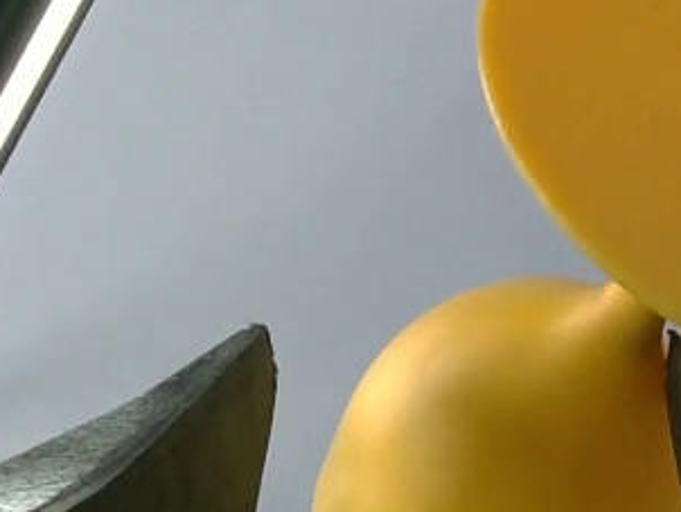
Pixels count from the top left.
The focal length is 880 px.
Which object, the spot at (x=533, y=468) or the spot at (x=167, y=328), has more distance to the camera?
Answer: the spot at (x=167, y=328)
Depth of the spot at (x=30, y=43) minus depth of the spot at (x=357, y=5)? Round it.
Answer: 155cm
Measure the spot at (x=481, y=440) to the spot at (x=167, y=328), straight line. Round it.
Answer: 67cm
At what distance from the camera does the spot at (x=481, y=440) appear? Round it.
Answer: 16cm
camera to the spot at (x=222, y=156) distance pls
Round it.
Answer: 76cm
